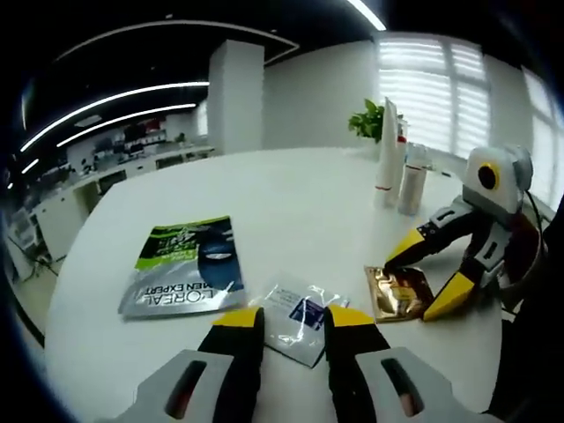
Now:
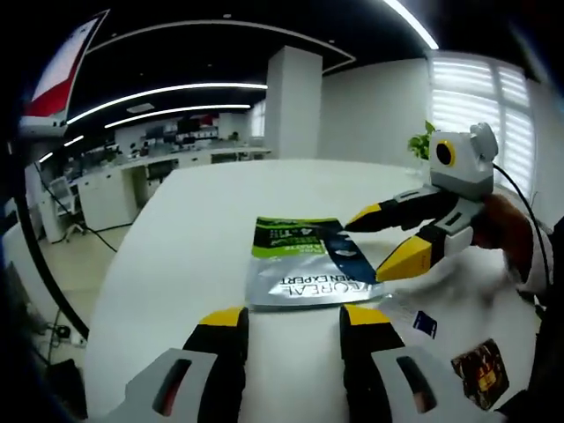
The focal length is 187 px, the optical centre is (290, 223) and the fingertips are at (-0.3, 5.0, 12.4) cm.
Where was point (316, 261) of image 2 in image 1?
[183, 268]
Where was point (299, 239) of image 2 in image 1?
[178, 246]
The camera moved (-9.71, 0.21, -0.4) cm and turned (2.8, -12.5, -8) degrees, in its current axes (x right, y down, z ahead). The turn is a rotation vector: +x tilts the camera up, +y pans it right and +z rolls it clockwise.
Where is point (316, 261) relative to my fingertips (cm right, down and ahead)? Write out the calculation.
Match in image 1: (183, 268)
Lens distortion: too large to triangulate
Depth by eye ≈ 17.5 cm
Right of the camera = (x - centre x) * depth / focal length = (316 - 290) * 17.5 / 187 = 2.4 cm
Down from the camera = (y - centre y) * depth / focal length = (261 - 223) * 17.5 / 187 = 3.6 cm
From the fingertips = (right, down, depth) - fingertips = (2.4, 3.6, 17.5) - (-0.3, 5.0, 12.4) = (2.7, -1.4, 5.1) cm
If I closed now, would that point be between the fingertips? no
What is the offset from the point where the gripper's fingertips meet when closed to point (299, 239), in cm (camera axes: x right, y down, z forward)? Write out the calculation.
Match in image 1: (178, 246)
Lens distortion: too large to triangulate
Depth by eye ≈ 21.2 cm
Right of the camera = (x - centre x) * depth / focal length = (299 - 290) * 21.2 / 187 = 1.0 cm
Down from the camera = (y - centre y) * depth / focal length = (239 - 223) * 21.2 / 187 = 1.8 cm
From the fingertips = (right, down, depth) - fingertips = (1.0, 1.8, 21.2) - (-0.3, 5.0, 12.4) = (1.3, -3.2, 8.8) cm
If I closed now, would that point be between the fingertips? no
